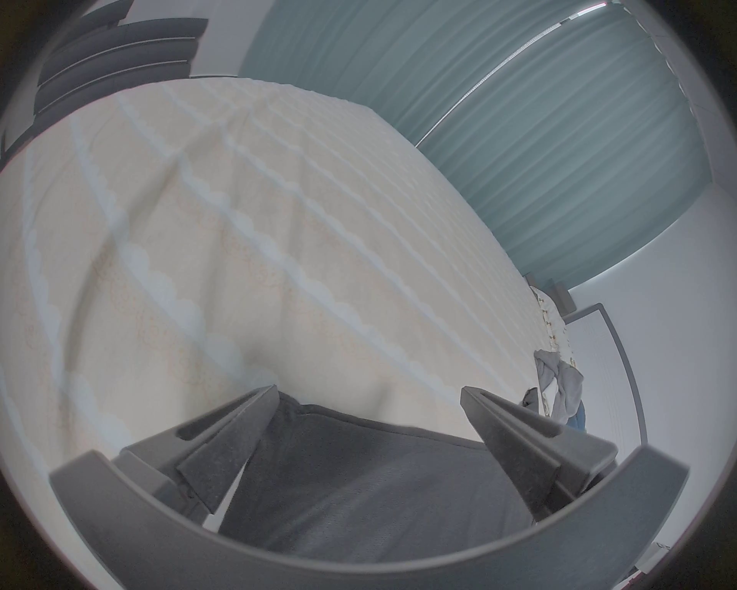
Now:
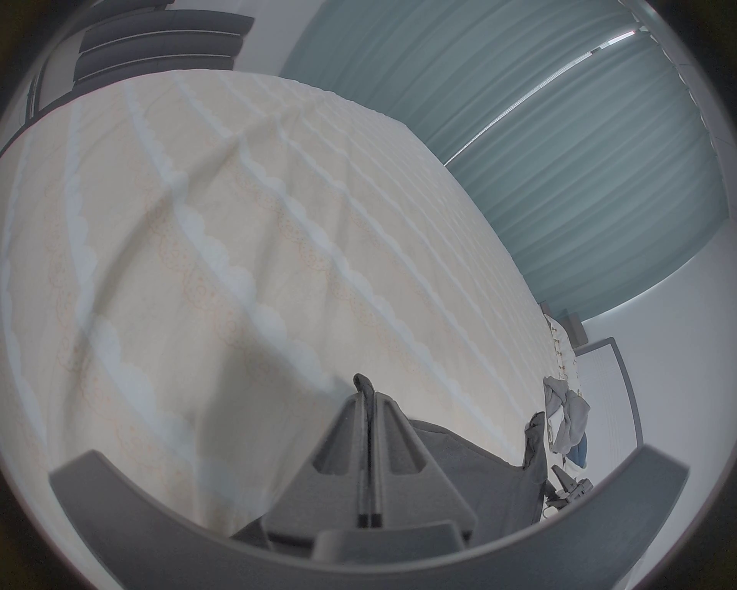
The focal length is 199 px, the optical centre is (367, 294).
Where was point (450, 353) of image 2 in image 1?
[428, 348]
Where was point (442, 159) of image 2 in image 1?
[413, 139]
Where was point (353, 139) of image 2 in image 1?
[310, 131]
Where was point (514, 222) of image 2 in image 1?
[492, 197]
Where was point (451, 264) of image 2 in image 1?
[424, 252]
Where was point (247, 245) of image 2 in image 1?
[192, 274]
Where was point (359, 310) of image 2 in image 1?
[319, 322]
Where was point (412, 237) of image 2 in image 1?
[378, 229]
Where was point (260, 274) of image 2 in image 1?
[208, 302]
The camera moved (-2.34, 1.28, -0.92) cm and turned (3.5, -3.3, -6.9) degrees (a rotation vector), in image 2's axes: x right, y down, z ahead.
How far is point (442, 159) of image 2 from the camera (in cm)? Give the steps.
In image 1: (413, 139)
Lens distortion: too large to triangulate
Depth ~ 106.8 cm
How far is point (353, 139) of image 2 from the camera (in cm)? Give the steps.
In image 1: (310, 131)
Lens distortion: too large to triangulate
Depth ~ 30.9 cm
